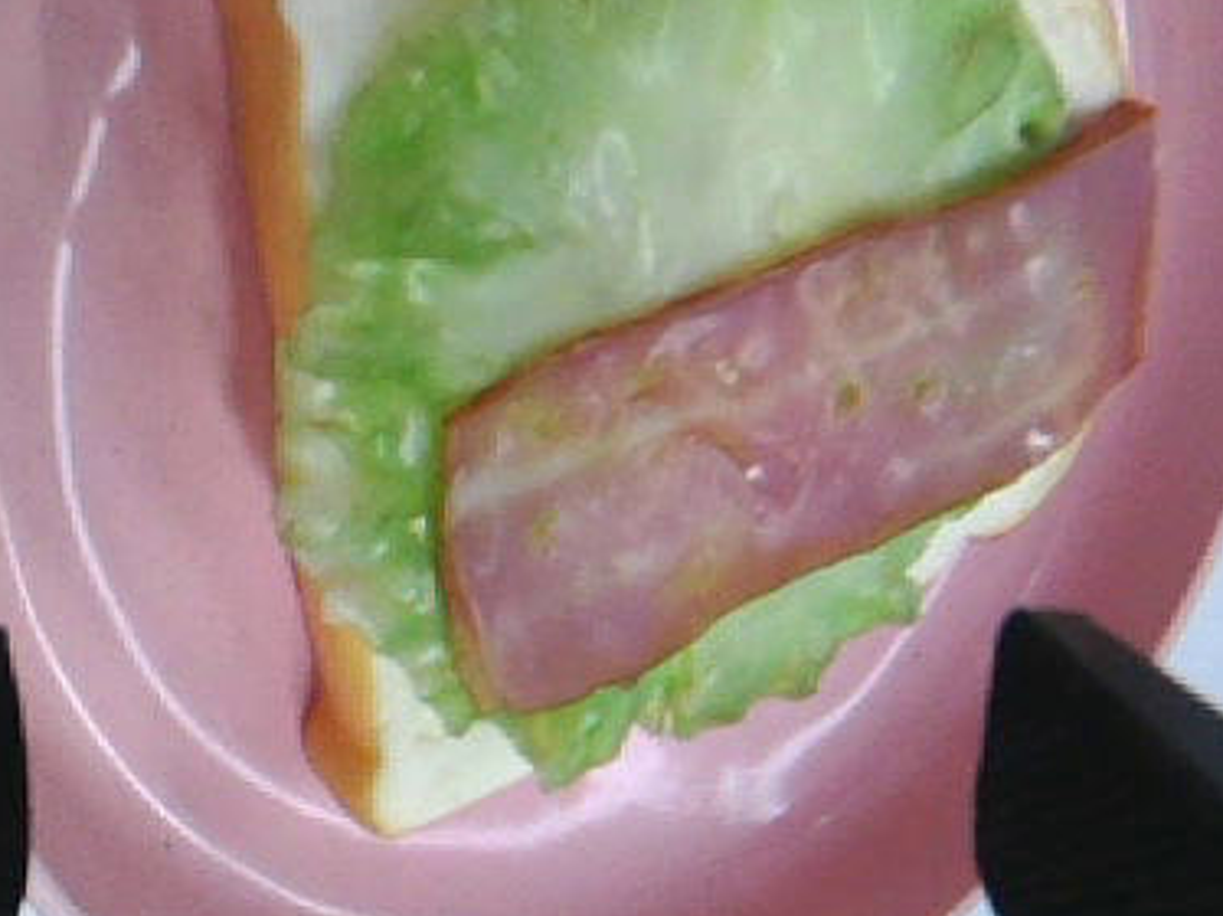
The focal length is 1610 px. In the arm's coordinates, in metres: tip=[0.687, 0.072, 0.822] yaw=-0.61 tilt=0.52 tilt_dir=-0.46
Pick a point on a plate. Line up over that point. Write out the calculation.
Plate: pixel (80, 417)
Spot straight below the gripper: (131, 390)
Gap right in the picture ≈ -0.007 m
Gap up in the picture ≈ -0.002 m
Picture right, in the arm's axes = (cos(yaw), sin(yaw)) = (cos(-0.61), sin(-0.61)) = (0.820, -0.573)
Picture up, in the arm's axes = (-sin(yaw), cos(yaw)) = (0.573, 0.820)
Move = gap right × picture right + gap up × picture up = -0.007 × (0.820, -0.573) + (-0.002) × (0.573, 0.820) = (-0.007, 0.002) m
Goal = tip + move = (0.687, 0.072) + (-0.007, 0.002) = (0.680, 0.074) m
Distance to move = √((-0.007)² + 0.002²) = 0.007 m
Already lined up (within 0.02 m)? 0.007 < 0.02, so yes
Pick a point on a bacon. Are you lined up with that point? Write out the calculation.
Bacon: pixel (783, 417)
Spot straight below the gripper: (131, 390)
Gap right in the picture ≈ 0.074 m
Gap up in the picture ≈ -0.006 m
Picture right, in the arm's axes = (cos(yaw), sin(yaw)) = (cos(-0.61), sin(-0.61)) = (0.820, -0.573)
Picture up, in the arm's axes = (-sin(yaw), cos(yaw)) = (0.573, 0.820)
Move = gap right × picture right + gap up × picture up = 0.074 × (0.820, -0.573) + (-0.006) × (0.573, 0.820) = (0.057, -0.047) m
Goal = tip + move = (0.687, 0.072) + (0.057, -0.047) = (0.744, 0.025) m
Distance to move = √(0.057² + (-0.047)²) = 0.074 m
Lined up (within 0.02 m)? 0.074 ≥ 0.02, so no
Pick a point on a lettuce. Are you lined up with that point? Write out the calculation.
Lettuce: pixel (668, 86)
Spot straight below the gripper: (131, 390)
Gap right in the picture ≈ 0.057 m
Gap up in the picture ≈ 0.036 m
Picture right, in the arm's axes = (cos(yaw), sin(yaw)) = (cos(-0.61), sin(-0.61)) = (0.820, -0.573)
Picture up, in the arm's axes = (-sin(yaw), cos(yaw)) = (0.573, 0.820)
Move = gap right × picture right + gap up × picture up = 0.057 × (0.820, -0.573) + 0.036 × (0.573, 0.820) = (0.067, -0.003) m
Goal = tip + move = (0.687, 0.072) + (0.067, -0.003) = (0.754, 0.069) m
Distance to move = √(0.067² + (-0.003)²) = 0.067 m
Lined up (within 0.02 m)? 0.067 ≥ 0.02, so no
